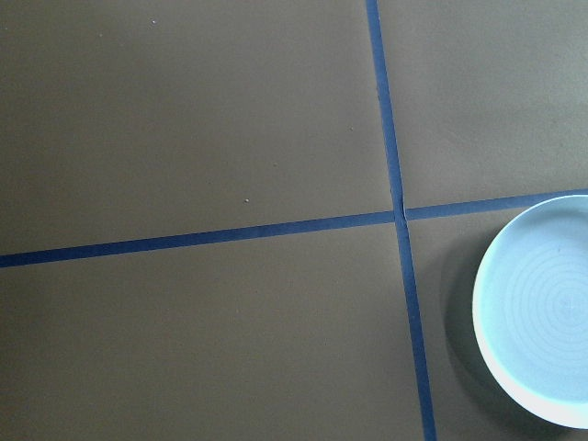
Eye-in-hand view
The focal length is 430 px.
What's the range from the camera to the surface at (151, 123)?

Roughly 36.8 centimetres.

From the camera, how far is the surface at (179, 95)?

Roughly 37.0 centimetres.

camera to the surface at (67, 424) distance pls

Roughly 34.7 centimetres.

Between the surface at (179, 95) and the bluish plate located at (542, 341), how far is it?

Roughly 36.6 centimetres.

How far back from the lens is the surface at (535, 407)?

Roughly 34.3 centimetres.

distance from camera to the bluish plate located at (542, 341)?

Roughly 35.5 centimetres.

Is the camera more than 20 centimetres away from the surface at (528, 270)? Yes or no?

Yes.

